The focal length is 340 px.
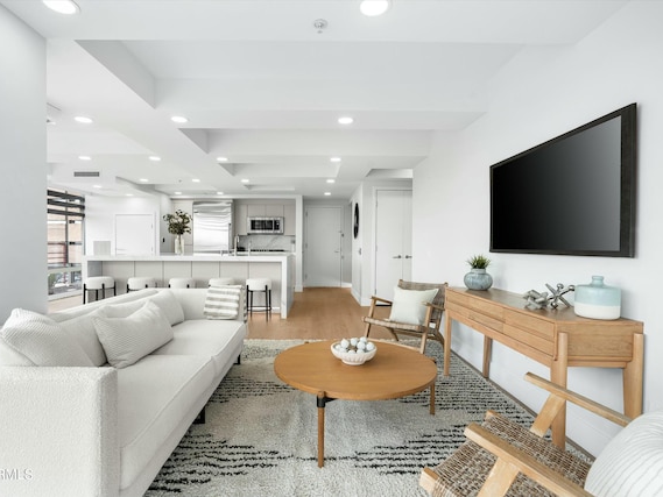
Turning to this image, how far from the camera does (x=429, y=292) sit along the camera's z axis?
351 cm

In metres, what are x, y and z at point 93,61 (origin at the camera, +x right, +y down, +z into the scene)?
(-1.52, -1.20, 2.17)

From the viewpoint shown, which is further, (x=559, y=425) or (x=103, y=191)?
(x=103, y=191)

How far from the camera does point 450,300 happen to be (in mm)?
3001

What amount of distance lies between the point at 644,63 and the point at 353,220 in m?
6.37

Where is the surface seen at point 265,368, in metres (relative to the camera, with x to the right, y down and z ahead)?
(-0.60, 1.08, 3.08)

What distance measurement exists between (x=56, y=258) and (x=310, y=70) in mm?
7563

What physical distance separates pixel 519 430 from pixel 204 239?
8115 millimetres

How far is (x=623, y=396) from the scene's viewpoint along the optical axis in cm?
172

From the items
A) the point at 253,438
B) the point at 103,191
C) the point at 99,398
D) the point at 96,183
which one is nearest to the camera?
the point at 99,398

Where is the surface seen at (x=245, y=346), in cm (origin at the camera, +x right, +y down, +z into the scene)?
(-94, 106, 371)

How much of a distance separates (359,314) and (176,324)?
3.30m

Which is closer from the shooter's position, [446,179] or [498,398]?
[498,398]

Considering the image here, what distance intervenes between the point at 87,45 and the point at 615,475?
3101mm

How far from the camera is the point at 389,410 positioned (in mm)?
2375

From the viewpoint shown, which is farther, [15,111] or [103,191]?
[103,191]

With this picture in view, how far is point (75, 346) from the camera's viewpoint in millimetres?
1586

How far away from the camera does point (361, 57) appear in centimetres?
267

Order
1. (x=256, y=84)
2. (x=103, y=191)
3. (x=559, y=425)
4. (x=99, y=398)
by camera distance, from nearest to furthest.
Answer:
(x=99, y=398) < (x=559, y=425) < (x=256, y=84) < (x=103, y=191)

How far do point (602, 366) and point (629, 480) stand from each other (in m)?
0.99

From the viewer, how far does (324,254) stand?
927 centimetres

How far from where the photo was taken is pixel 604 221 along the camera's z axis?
6.11 feet

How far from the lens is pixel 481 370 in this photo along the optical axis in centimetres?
312
